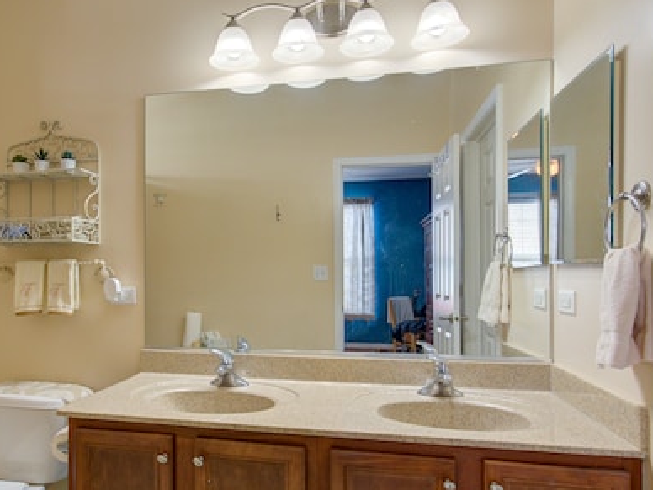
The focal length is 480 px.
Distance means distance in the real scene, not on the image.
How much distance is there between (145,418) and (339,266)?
0.91 metres

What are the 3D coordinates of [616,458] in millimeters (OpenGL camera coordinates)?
(701, -530, -1265)

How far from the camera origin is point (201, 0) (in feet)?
6.54

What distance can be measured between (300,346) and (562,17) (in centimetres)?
148

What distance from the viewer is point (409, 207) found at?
1878mm

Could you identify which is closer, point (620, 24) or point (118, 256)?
point (620, 24)

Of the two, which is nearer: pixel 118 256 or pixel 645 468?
pixel 645 468

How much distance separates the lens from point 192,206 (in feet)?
6.43

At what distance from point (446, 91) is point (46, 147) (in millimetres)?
1689

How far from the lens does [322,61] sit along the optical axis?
195 centimetres

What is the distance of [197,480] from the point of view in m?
1.35

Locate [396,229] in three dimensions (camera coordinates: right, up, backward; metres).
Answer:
(0.25, 0.05, -1.88)

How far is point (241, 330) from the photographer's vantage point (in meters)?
1.93

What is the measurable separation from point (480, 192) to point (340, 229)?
1.72 feet

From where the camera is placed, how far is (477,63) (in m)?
1.89

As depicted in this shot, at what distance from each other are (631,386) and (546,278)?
0.50 metres

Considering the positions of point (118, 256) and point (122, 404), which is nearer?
point (122, 404)

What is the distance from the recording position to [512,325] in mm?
1850

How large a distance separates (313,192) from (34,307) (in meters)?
1.25

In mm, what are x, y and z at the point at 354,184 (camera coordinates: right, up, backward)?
(95, 230, -1906)

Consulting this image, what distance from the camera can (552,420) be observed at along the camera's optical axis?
148 cm
